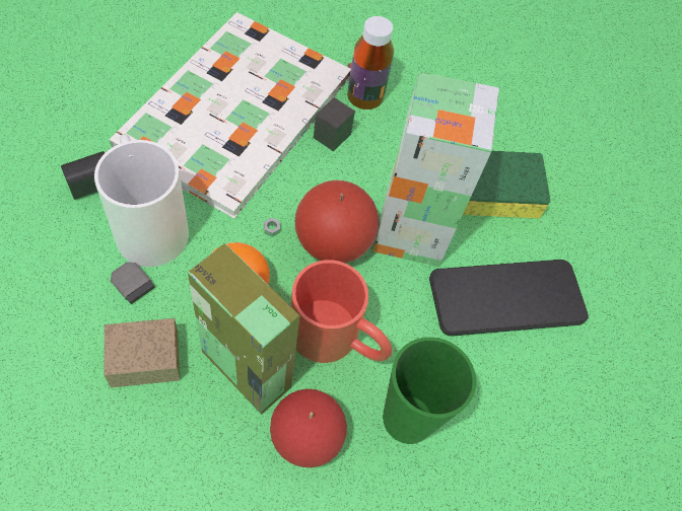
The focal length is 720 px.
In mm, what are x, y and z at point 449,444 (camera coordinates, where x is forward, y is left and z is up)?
(653, -97, -170)

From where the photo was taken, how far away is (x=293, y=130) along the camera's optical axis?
2.603ft

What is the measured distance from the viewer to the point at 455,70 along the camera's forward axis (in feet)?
2.891

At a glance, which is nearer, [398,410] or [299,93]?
[398,410]

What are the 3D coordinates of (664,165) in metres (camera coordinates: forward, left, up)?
(0.838, -0.365, 0.102)

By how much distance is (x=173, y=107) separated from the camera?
2.601ft

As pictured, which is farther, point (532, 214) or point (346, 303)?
point (532, 214)

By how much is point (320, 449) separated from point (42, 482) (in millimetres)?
240

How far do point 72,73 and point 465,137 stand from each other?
492mm

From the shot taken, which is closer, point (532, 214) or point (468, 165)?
point (468, 165)

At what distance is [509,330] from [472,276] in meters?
0.064

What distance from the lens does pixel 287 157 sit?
79.3 centimetres

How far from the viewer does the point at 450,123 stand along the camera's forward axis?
1.922 feet

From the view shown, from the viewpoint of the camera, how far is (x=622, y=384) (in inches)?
27.53

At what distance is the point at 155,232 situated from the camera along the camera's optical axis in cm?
65.9

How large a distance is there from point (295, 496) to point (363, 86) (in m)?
0.443

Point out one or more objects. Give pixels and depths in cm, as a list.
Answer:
- cup [427,387]: 64.3 cm
- block [333,124]: 77.0 cm
- sponge [510,187]: 76.1 cm
- mug [334,305]: 70.5 cm

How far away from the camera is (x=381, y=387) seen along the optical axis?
2.206 feet
